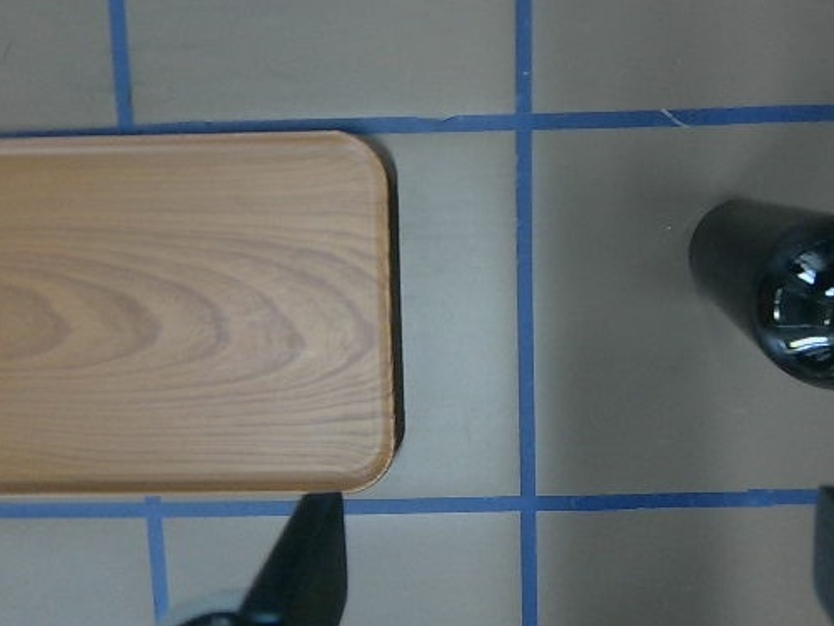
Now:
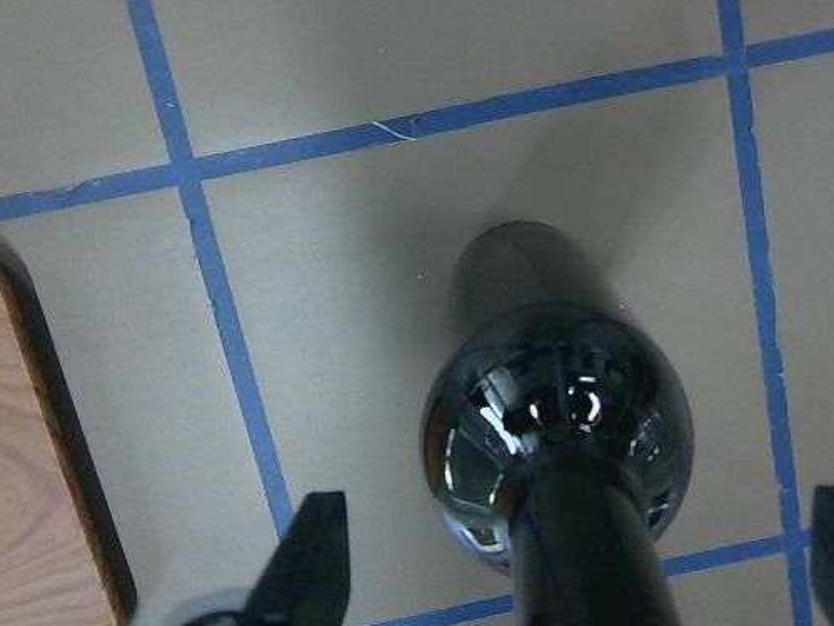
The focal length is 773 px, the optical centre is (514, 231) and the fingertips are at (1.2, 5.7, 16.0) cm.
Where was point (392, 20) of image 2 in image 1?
[690, 41]
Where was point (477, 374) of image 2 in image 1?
[792, 257]
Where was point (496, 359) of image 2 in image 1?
[803, 247]
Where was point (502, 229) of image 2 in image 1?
[741, 201]
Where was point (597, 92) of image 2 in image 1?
[825, 116]
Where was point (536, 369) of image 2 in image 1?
out of view
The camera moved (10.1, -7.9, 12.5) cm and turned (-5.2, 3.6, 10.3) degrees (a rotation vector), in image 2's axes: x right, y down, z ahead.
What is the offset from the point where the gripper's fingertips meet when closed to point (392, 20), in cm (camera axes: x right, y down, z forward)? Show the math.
Same point in image 1: (690, 41)
Lens distortion: small
Without the rotation = (690, 41) rotated by (5.2, -3.6, -10.3) degrees = (600, -57)
Disparity in x = 600 - 392 = 208 px
Pixels from centre = 600 - 514 = 86 px
Depth = (focal length * move right - pixels from centre * move ahead) / disparity = (773 * 10.1 - 86 * 12.5) / 208 = (7807.3 - 1075) / 208 = 6732.3 / 208 = 32.4 cm
Right of the camera = (x - centre x) * depth / focal length = (392 - 514) * 32.4 / 773 = -5.1 cm
Down from the camera = (y - centre y) * depth / focal length = (20 - 231) * 32.4 / 773 = -8.8 cm
Offset = (right, down, depth) - fingertips = (-5.1, -8.8, 32.4) - (1.2, 5.7, 16.0) = (-6.3, -14.5, 16.4) cm
Between the fingers? no
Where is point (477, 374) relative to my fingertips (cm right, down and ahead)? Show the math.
Same point in image 1: (792, 257)
Lens distortion: small
Without the rotation = (792, 257) rotated by (5.2, -3.6, -10.3) degrees = (733, 142)
Disparity in x = 733 - 477 = 256 px
Pixels from centre = 733 - 514 = 219 px
Depth = (focal length * move right - pixels from centre * move ahead) / disparity = (773 * 10.1 - 219 * 12.5) / 256 = (7807.3 - 2737.5) / 256 = 5069.8 / 256 = 19.8 cm
Right of the camera = (x - centre x) * depth / focal length = (477 - 514) * 19.8 / 773 = -0.9 cm
Down from the camera = (y - centre y) * depth / focal length = (374 - 231) * 19.8 / 773 = 3.7 cm
Offset = (right, down, depth) - fingertips = (-0.9, 3.7, 19.8) - (1.2, 5.7, 16.0) = (-2.1, -2.0, 3.8) cm
Between the fingers? no
